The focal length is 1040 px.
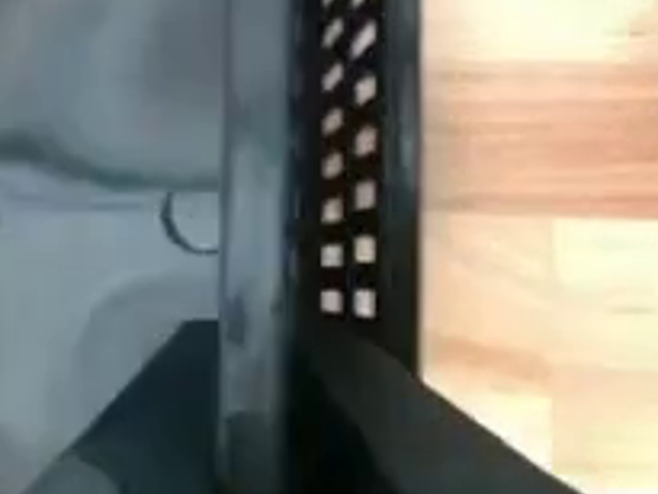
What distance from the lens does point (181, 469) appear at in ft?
0.24

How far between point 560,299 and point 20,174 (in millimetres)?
86

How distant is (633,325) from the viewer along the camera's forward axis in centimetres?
17.3

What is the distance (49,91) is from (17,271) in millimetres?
28

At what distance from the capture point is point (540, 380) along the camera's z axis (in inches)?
6.78

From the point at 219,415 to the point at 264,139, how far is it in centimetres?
2.2

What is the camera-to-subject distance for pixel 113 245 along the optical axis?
6.00 inches

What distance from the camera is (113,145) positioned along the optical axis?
15.4 centimetres

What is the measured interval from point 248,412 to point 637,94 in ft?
0.37

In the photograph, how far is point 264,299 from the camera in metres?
0.08

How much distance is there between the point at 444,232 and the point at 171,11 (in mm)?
56

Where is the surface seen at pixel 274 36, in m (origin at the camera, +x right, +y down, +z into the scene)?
(-0.005, -0.018, 0.088)

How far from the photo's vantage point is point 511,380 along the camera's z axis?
6.78 inches

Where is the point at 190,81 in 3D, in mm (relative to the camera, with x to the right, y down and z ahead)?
(-21, -25, 156)

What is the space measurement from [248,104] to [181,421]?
2.6 cm

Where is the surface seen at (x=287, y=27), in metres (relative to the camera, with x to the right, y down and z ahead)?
(-0.004, -0.019, 0.088)

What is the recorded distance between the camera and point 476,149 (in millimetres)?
174

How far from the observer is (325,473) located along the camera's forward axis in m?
0.09
